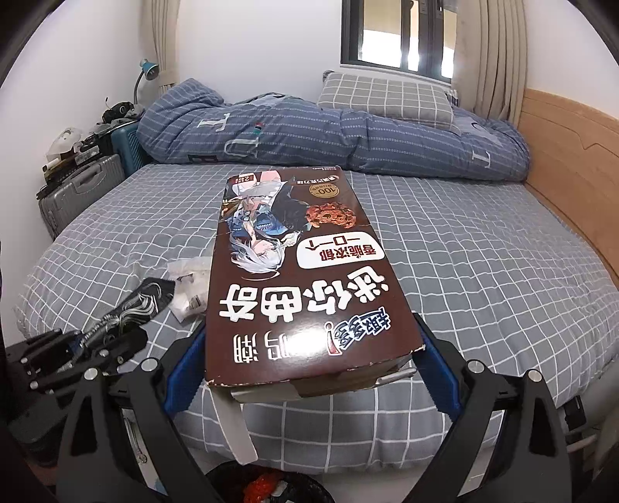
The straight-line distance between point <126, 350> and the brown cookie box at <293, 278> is 135 mm.
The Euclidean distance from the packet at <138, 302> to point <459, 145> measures 1044 mm.
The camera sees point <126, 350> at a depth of 116 mm.
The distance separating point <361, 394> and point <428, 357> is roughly 183 mm.
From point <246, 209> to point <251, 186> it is 28 mm.
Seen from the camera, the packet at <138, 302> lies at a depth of 153 mm.
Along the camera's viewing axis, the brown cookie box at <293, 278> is 106 mm out.
